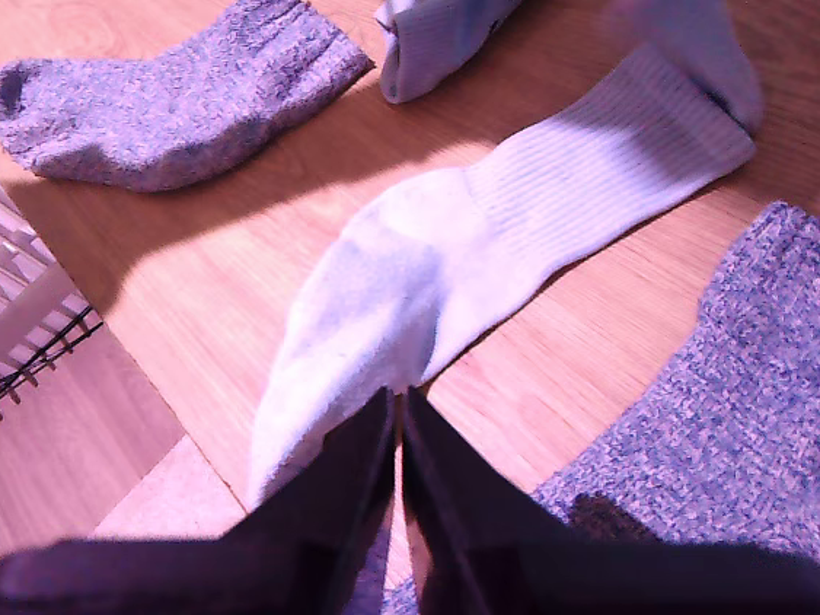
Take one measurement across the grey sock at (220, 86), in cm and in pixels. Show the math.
Physical size ≈ 20.5 cm
Edges: (7, 151), (356, 46)
Apparent size = √((356 - 7)² + (151 - 46)²) = 364 px
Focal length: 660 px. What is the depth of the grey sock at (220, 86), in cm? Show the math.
Distance = focal length × physical size / apparent size = 660 × 20.5 / 364 = 37.2 cm
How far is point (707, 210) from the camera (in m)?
0.25
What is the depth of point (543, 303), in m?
0.25
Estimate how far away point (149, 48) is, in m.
0.41
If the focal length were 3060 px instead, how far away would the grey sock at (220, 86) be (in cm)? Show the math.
Distance = focal length × physical size / apparent size = 3060 × 20.5 / 364 = 172.3 cm
